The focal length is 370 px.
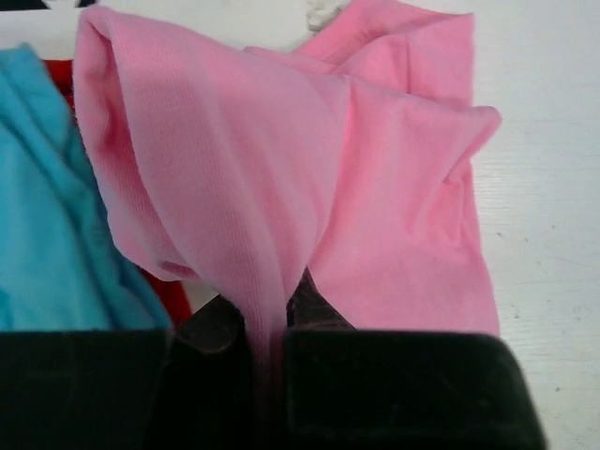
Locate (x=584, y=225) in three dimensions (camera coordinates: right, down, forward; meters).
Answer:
(0.200, -0.002, 0.250)

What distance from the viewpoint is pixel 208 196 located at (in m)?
0.094

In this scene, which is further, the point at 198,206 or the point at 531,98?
the point at 531,98

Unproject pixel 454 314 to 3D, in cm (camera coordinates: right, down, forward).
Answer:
(10.3, 5.5, 23.3)

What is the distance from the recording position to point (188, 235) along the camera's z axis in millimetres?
94

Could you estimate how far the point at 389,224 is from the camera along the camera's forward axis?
0.723ft

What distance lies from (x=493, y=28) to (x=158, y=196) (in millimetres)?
252

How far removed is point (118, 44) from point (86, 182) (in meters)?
0.127

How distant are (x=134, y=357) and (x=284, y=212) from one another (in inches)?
3.20

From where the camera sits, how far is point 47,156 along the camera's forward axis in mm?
187

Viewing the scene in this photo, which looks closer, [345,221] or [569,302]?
[345,221]

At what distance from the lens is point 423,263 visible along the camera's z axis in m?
0.232

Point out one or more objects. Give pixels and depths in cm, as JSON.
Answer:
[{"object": "bright pink t-shirt", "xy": [375, 187], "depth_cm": 20.8}, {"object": "teal t-shirt", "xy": [47, 216], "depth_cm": 17.9}]

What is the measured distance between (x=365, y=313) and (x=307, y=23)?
191mm

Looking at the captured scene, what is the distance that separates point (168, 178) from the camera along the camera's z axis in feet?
0.314

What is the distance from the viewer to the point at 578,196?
248 millimetres

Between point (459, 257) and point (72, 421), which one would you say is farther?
point (459, 257)

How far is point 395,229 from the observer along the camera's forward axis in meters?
0.223
